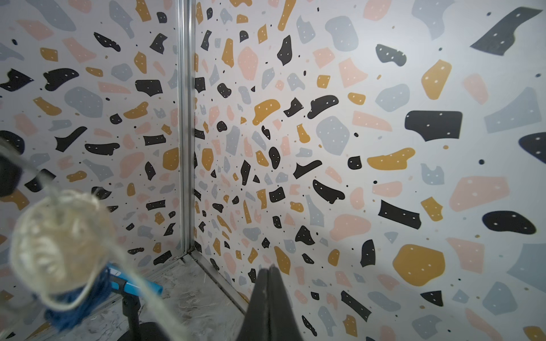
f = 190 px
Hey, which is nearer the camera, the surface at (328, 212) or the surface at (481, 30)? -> the surface at (481, 30)
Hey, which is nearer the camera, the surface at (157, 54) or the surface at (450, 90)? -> the surface at (450, 90)
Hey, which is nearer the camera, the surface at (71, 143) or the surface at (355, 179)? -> the surface at (355, 179)
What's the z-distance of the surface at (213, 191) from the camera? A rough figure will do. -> 0.56 meters
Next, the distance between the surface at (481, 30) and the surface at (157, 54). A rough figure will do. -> 0.57 meters
